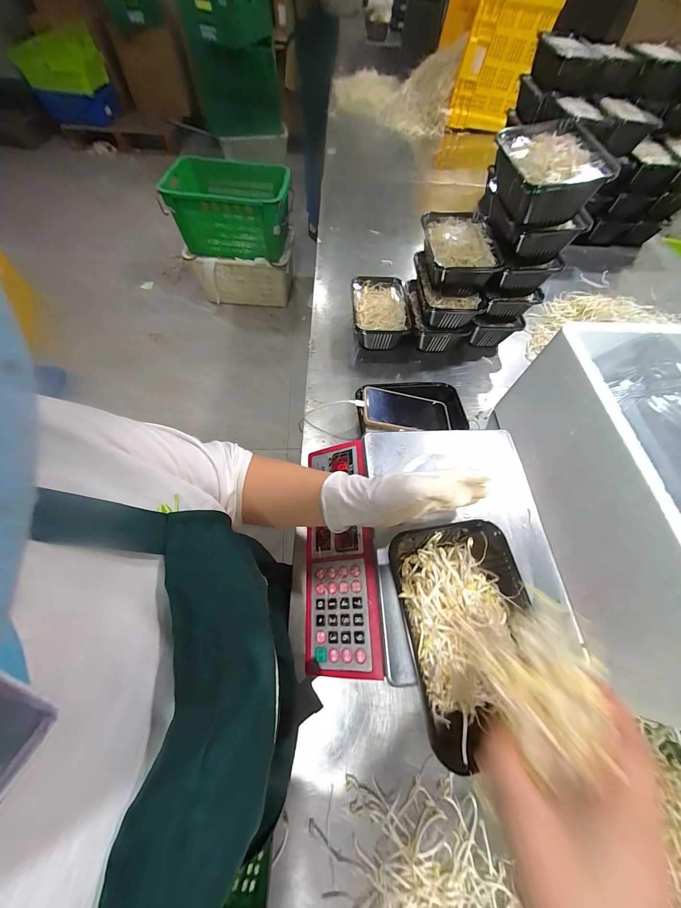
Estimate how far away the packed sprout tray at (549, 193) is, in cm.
44.0
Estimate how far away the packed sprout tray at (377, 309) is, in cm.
65.8
